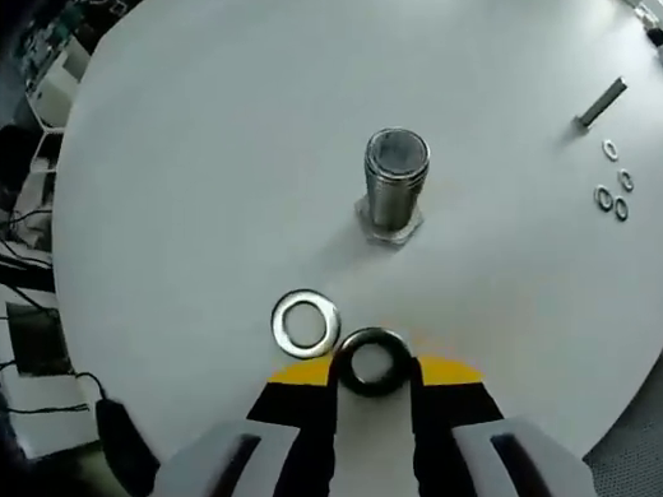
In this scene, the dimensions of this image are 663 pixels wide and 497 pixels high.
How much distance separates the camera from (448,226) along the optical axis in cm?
13.2

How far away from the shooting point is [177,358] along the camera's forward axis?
0.478 ft

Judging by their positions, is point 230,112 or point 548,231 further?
point 230,112

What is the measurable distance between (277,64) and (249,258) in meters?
0.150

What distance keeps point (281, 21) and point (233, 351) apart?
278 millimetres

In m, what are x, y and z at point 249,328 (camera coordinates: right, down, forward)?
(-0.046, 0.044, 0.141)

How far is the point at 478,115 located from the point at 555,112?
73mm

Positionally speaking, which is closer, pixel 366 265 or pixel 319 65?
pixel 366 265

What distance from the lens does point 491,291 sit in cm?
12.2

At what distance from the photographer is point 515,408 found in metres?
0.106

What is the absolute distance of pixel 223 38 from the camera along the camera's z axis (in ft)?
0.650

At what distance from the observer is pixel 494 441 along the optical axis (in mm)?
45

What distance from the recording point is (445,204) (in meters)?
0.134

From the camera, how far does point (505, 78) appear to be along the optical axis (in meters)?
0.141

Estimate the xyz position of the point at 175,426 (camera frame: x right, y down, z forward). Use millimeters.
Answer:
(-118, 126, 138)

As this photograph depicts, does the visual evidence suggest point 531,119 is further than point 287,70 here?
No

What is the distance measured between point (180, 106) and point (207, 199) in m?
0.108
